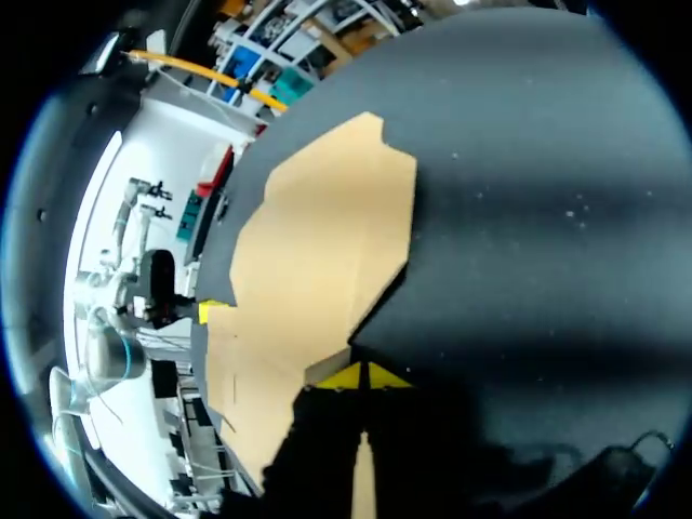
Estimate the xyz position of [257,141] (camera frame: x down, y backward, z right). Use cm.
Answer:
(-37.1, -48.4, -28.2)

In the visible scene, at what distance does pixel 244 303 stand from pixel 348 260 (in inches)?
6.45

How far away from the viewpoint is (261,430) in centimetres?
17.3

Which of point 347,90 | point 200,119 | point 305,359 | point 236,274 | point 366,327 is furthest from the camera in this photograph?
point 200,119

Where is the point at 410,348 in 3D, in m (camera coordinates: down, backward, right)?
(0.033, -0.101, 0.023)

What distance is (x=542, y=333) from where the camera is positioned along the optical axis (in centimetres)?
6.4

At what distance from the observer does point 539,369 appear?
0.061 meters

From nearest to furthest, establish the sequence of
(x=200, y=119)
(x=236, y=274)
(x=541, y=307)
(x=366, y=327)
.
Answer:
(x=541, y=307), (x=366, y=327), (x=236, y=274), (x=200, y=119)

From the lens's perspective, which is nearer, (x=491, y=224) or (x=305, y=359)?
(x=491, y=224)

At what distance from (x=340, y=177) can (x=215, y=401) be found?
0.363m

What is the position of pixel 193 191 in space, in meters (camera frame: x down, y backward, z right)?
(-0.790, -1.533, -1.545)

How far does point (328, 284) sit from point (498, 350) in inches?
4.07

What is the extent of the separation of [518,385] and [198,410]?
2995 mm

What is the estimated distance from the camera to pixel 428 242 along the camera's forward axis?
106 millimetres

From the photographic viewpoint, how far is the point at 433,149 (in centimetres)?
11.4

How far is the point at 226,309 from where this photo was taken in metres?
0.248

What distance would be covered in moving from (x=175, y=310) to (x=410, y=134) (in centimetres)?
33.6

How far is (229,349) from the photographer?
9.75 inches

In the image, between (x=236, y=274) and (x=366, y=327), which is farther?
(x=236, y=274)

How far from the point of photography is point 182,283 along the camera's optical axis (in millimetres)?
2212

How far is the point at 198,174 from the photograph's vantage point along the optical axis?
7.380ft

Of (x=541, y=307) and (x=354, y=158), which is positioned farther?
(x=354, y=158)

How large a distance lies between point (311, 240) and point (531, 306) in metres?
0.147
